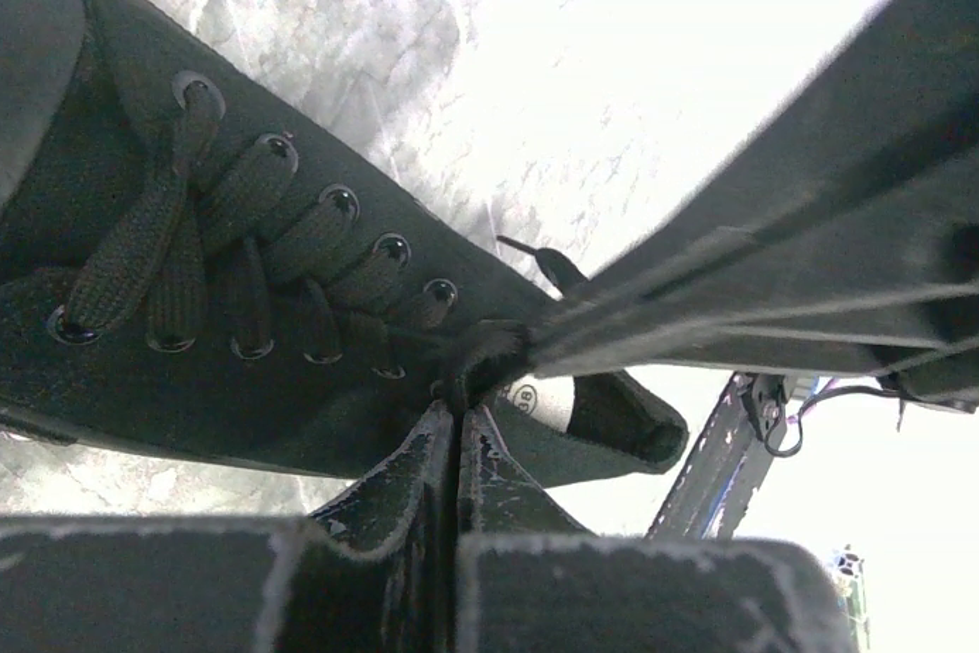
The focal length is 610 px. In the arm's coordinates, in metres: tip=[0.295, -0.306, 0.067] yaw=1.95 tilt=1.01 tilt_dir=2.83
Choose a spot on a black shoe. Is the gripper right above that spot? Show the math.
Black shoe: at (182, 290)
Spot straight below the gripper: (329, 372)
Gap right in the image ≈ -0.057 m
Gap up in the image ≈ 0.032 m
Image right, in the arm's axes = (cos(yaw), sin(yaw)) = (cos(1.95), sin(1.95)) = (-0.370, 0.929)
Image up, in the arm's axes = (-sin(yaw), cos(yaw)) = (-0.929, -0.370)
Move = gap right × image right + gap up × image up = -0.057 × (-0.370, 0.929) + 0.032 × (-0.929, -0.370) = (-0.009, -0.065) m
Target = tip + move = (0.295, -0.306) + (-0.009, -0.065) = (0.286, -0.371) m
Length of the move = √((-0.009)² + (-0.065)²) = 0.066 m
Lined up (within 0.02 m)? 0.066 ≥ 0.02, so no
